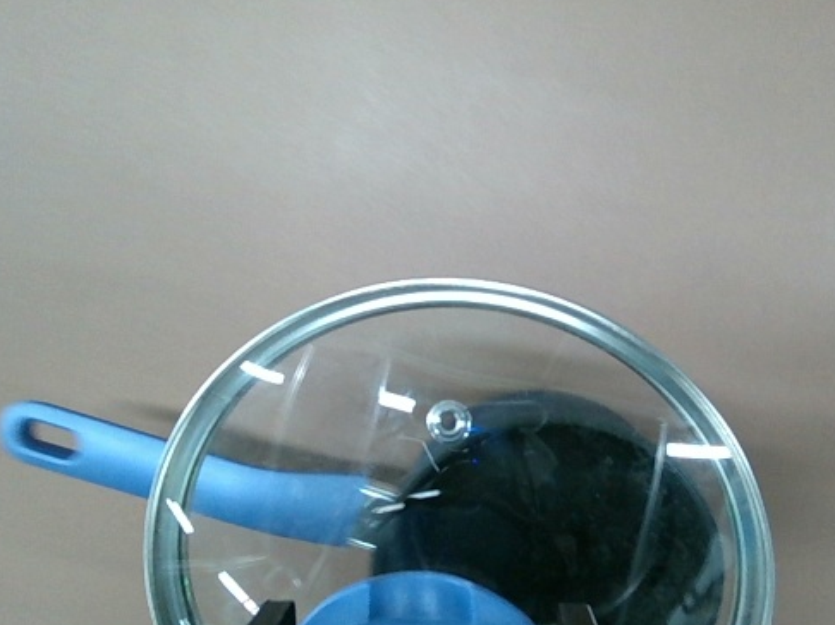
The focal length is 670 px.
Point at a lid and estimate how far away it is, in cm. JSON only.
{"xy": [480, 431], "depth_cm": 19.2}
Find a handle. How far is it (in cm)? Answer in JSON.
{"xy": [296, 505], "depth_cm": 27.4}
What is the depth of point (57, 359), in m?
0.389
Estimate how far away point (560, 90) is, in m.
0.351
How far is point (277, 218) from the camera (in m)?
0.369
